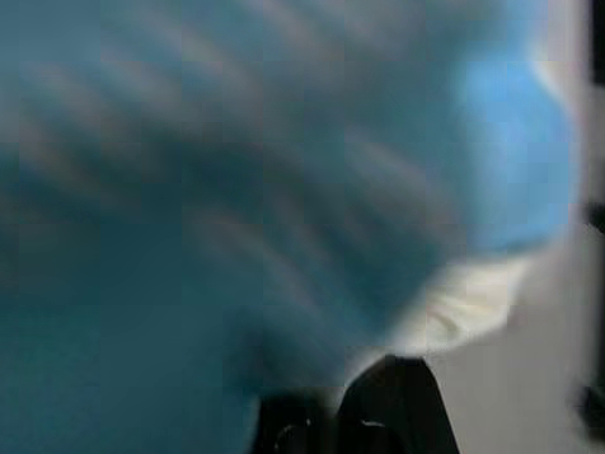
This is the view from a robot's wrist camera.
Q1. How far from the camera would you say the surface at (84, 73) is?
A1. ~8.4 centimeters

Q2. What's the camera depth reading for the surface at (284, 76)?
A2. ~10.8 centimeters

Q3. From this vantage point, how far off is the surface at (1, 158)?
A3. ~7.6 centimeters

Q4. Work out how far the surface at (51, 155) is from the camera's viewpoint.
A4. ~7.9 centimeters

